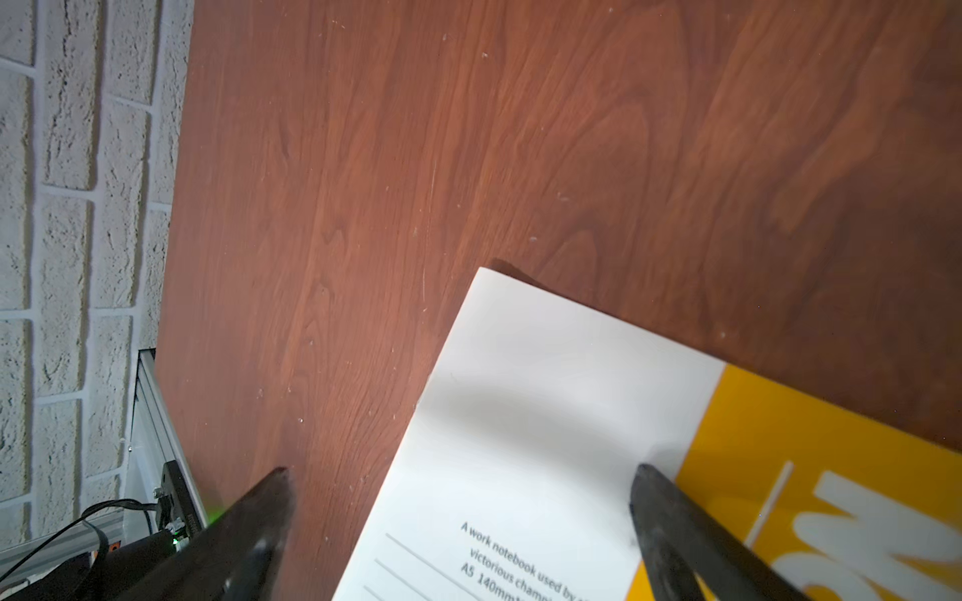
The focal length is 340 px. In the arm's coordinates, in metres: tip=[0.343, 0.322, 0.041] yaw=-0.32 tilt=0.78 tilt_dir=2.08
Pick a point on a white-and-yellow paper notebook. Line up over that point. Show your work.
White-and-yellow paper notebook: pixel (546, 415)
Spot straight below the gripper: (516, 451)
Gap right in the picture ≈ 0.011 m
Gap up in the picture ≈ 0.013 m
Picture right, in the arm's axes = (cos(yaw), sin(yaw)) = (cos(-0.32), sin(-0.32)) = (0.949, -0.315)
Picture up, in the arm's axes = (-sin(yaw), cos(yaw)) = (0.315, 0.949)
Move = gap right * picture right + gap up * picture up = 0.011 * (0.949, -0.315) + 0.013 * (0.315, 0.949) = (0.015, 0.009) m
New position = tip + move = (0.343, 0.322) + (0.015, 0.009) = (0.358, 0.331) m
Distance to move = sqrt(0.015^2 + 0.009^2) = 0.017 m
Already lined up (within 0.02 m)? 0.017 < 0.02, so yes
